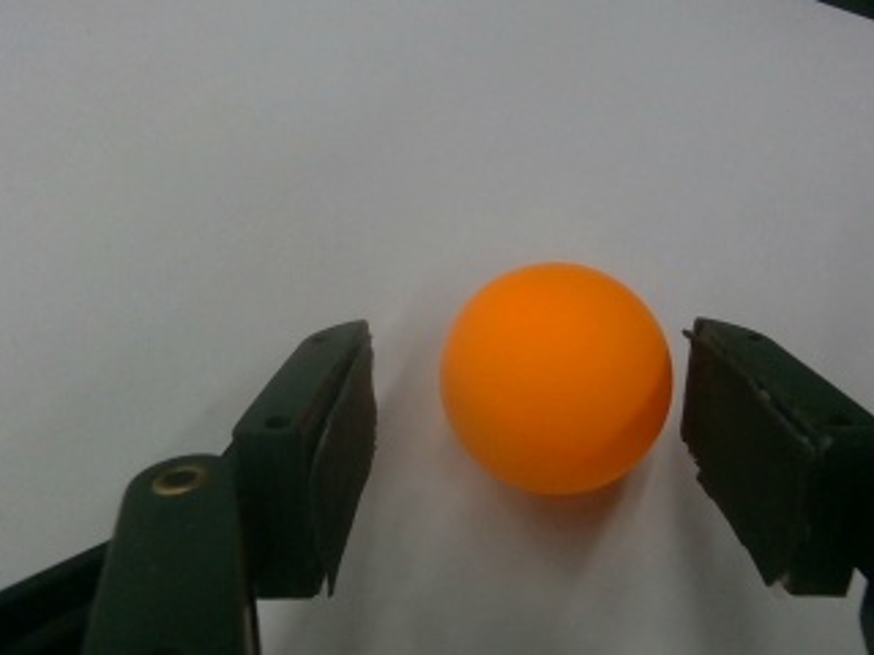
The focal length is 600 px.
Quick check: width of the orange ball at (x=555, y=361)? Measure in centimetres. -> 3.7 cm.
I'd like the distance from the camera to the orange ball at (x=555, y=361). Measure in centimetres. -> 8.8 cm.
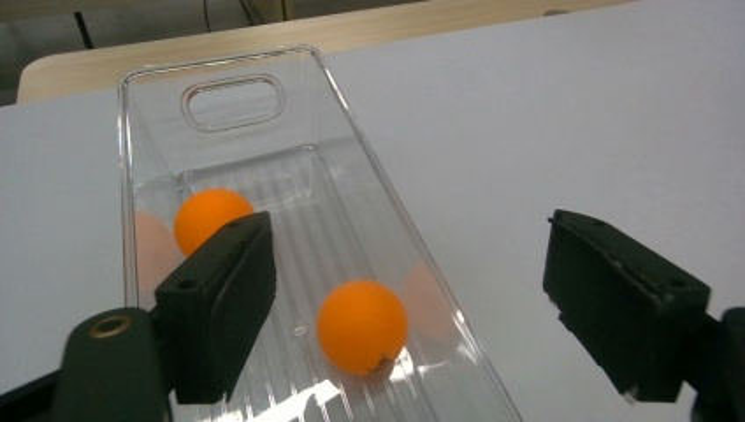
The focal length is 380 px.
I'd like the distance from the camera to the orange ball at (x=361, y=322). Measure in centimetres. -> 15.9 cm.
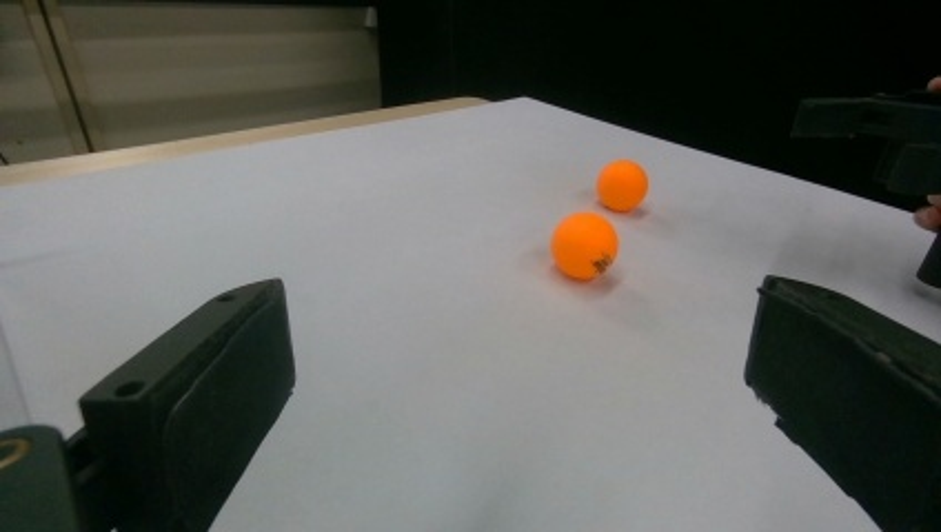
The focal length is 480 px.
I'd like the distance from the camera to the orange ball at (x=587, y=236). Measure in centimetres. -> 27.7 cm.
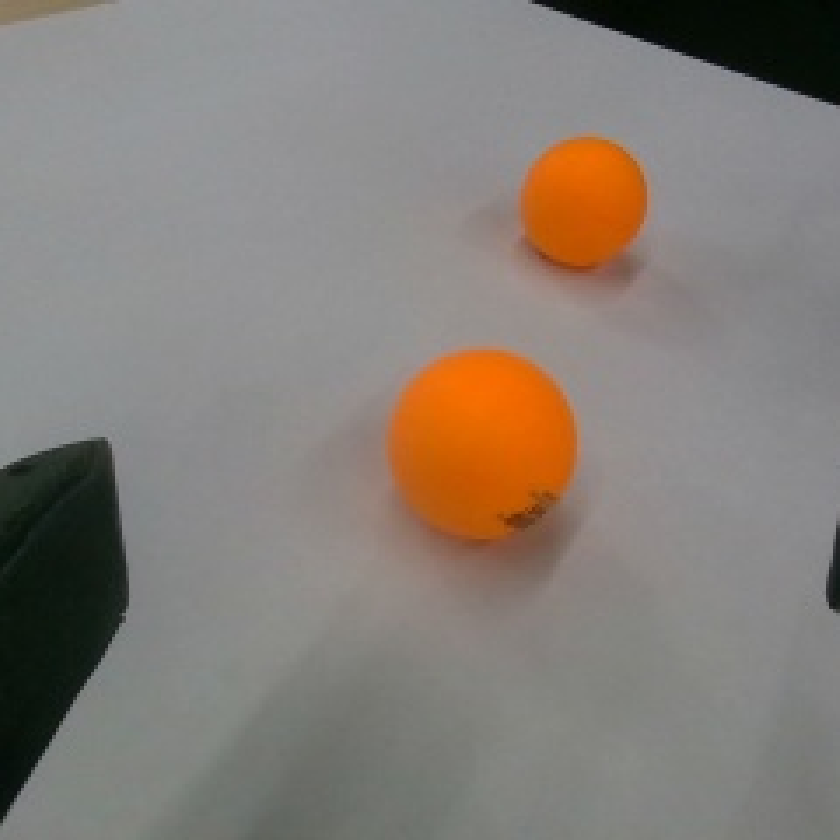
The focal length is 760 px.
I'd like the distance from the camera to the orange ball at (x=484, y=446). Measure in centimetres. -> 14.5 cm.
